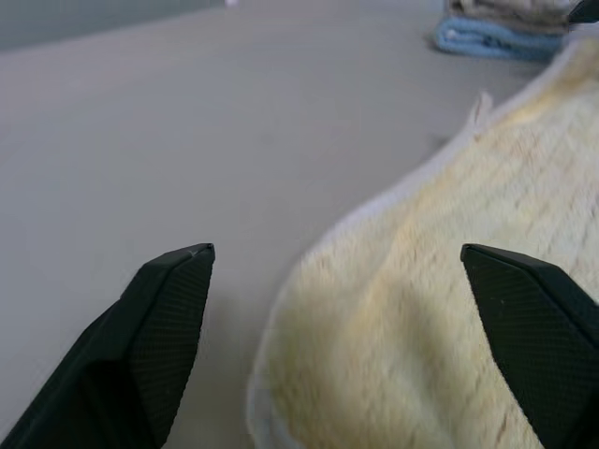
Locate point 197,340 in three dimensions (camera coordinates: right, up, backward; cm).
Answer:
(-2.4, -2.7, -8.7)

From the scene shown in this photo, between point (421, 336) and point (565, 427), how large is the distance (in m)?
0.068

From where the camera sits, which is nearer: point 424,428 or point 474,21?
point 424,428

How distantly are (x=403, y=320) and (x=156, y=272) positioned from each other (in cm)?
9.6

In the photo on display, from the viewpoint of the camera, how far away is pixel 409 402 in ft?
0.378

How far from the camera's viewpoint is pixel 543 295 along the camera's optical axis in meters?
0.070

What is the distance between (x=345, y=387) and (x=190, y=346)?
58mm

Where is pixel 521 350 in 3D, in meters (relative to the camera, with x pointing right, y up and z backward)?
(0.046, -0.025, -0.076)

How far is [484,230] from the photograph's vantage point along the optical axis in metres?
0.176

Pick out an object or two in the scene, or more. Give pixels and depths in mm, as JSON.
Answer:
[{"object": "towel", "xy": [430, 310], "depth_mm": 138}]

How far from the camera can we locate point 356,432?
0.109m

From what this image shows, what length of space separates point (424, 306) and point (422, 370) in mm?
26

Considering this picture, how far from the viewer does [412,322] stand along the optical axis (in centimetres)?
13.6

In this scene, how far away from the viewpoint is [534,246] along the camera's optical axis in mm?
169

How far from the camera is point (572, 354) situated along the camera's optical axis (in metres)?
0.062

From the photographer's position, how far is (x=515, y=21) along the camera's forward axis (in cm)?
46.3

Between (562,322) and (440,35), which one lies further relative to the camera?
(440,35)
